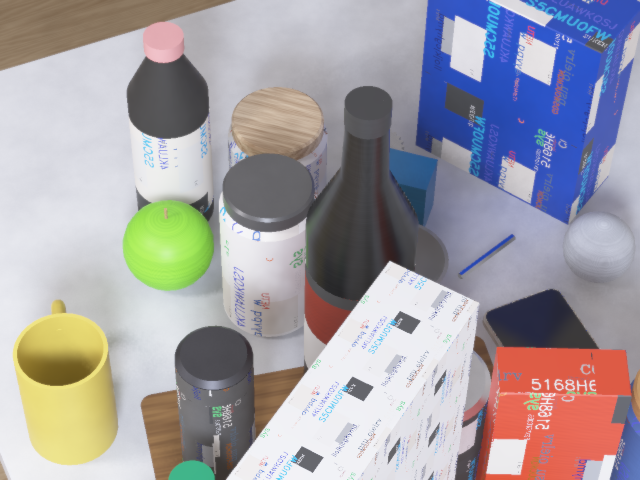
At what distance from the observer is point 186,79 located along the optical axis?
1270 millimetres

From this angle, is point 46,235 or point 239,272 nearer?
point 239,272

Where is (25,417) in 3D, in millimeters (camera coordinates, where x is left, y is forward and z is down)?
(212, 1223, 128)

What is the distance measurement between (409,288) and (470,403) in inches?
7.97

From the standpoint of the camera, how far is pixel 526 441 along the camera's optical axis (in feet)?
3.668

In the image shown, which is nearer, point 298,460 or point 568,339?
point 298,460

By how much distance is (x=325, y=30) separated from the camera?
1.536 m

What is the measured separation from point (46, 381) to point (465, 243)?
358 millimetres

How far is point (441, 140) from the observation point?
1420 mm

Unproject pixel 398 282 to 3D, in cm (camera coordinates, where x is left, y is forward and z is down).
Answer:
(-4.5, 96.6, 2.4)

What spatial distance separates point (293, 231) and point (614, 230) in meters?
0.264

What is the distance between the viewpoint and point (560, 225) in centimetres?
139.1

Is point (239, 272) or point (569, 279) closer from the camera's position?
point (239, 272)

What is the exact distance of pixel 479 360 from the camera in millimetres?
1165

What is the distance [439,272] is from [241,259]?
0.585ft

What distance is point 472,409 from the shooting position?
114.0 centimetres

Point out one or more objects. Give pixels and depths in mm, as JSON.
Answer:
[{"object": "bottle", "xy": [170, 124], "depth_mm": 1278}, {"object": "mug", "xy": [72, 409], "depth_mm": 1183}]

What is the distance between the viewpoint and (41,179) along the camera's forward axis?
1.415 metres
